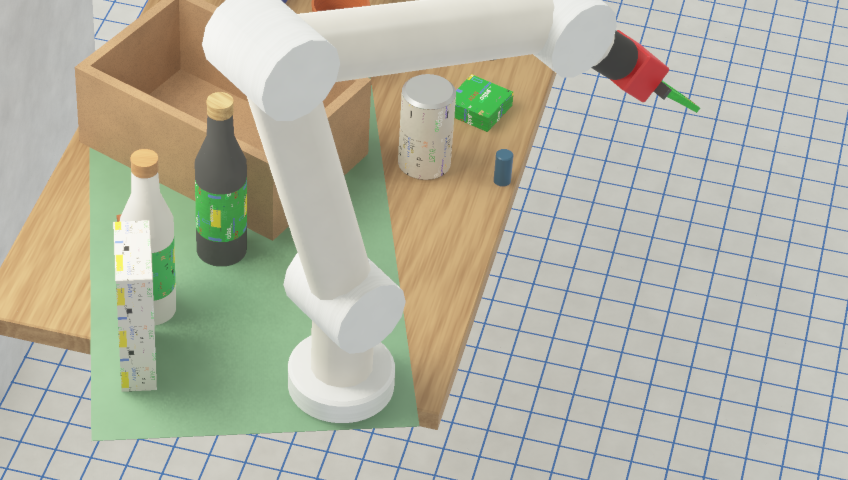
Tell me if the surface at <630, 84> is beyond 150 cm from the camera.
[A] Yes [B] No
[A] Yes
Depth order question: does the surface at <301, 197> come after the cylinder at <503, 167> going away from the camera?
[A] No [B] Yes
[A] No
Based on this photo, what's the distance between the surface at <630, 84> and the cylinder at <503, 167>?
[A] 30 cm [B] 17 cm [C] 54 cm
[A] 30 cm
